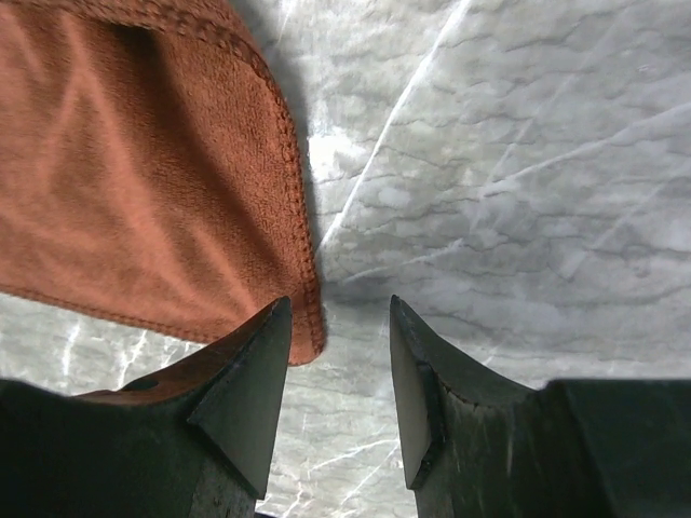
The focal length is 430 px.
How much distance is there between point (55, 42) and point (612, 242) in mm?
180

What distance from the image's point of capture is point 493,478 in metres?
0.049

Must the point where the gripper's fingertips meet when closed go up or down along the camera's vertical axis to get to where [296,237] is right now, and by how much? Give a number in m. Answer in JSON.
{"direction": "up", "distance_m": 0.025}

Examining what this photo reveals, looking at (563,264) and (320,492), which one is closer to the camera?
(563,264)

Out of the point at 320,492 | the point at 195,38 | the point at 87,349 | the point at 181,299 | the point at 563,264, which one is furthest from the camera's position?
the point at 320,492

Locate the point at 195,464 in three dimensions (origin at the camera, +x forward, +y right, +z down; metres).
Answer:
(0.065, -0.024, 0.032)

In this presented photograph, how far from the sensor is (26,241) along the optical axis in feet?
0.557

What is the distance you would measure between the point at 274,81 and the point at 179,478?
0.102 meters

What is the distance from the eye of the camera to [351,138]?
0.130 metres

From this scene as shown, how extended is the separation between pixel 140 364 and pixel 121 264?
0.195 ft

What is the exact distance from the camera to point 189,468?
0.063m

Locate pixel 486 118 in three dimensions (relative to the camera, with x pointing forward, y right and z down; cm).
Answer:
(12.0, 3.8, -3.9)

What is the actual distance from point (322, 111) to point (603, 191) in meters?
0.086

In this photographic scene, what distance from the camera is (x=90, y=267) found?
0.554ft

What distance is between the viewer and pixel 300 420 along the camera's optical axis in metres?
0.198

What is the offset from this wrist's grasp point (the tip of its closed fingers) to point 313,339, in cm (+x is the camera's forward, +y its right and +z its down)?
(1.7, -1.1, 1.4)

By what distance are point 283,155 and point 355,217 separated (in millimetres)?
31

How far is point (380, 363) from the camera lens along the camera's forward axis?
0.171 metres

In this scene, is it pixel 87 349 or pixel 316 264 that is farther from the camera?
pixel 87 349

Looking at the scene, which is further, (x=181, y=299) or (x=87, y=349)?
(x=87, y=349)

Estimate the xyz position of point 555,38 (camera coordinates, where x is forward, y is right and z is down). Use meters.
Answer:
(0.108, 0.052, -0.056)

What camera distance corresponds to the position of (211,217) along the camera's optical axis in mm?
144

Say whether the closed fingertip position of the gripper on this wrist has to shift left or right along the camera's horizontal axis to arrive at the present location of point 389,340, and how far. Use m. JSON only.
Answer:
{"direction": "right", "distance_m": 0.019}

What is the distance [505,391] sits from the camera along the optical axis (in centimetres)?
7.1

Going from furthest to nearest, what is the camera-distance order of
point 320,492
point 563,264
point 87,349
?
point 320,492
point 87,349
point 563,264

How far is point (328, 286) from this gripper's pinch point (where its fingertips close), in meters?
0.012

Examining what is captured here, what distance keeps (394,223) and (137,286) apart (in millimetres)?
107
